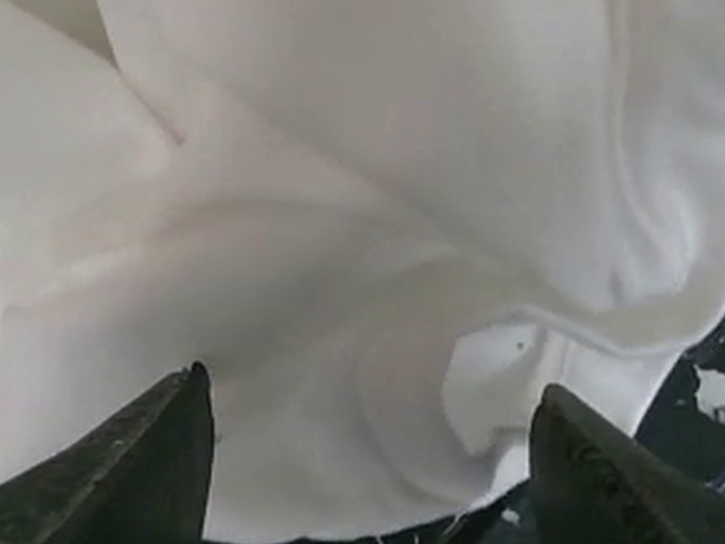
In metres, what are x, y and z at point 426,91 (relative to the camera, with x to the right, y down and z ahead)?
(0.007, -0.021, 0.114)

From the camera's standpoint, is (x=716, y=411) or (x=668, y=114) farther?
(x=716, y=411)

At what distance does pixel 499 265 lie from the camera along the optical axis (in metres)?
0.129

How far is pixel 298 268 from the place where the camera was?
0.133 meters

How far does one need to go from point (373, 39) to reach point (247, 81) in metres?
0.018

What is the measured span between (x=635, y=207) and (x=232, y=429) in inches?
2.79

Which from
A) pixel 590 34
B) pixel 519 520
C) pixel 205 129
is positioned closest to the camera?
pixel 590 34

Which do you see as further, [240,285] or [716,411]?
[716,411]

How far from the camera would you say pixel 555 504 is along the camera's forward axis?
0.127 meters

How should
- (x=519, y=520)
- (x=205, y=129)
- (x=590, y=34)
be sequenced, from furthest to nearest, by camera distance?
(x=519, y=520)
(x=205, y=129)
(x=590, y=34)

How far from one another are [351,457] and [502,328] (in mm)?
32

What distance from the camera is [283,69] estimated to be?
118 mm

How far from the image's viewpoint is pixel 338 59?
4.51 inches

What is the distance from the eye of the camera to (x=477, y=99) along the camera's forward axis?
11.4 cm

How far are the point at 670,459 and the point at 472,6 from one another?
24.5 centimetres

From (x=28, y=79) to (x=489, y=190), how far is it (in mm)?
69

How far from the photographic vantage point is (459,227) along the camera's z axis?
12.5cm

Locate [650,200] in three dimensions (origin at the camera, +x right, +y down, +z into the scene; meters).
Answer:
(0.035, -0.009, 0.121)

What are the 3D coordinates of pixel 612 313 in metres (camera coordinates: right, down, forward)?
(0.034, 0.006, 0.132)

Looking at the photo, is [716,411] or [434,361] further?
[716,411]

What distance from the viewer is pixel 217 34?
120 mm

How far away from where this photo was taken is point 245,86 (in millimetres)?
122
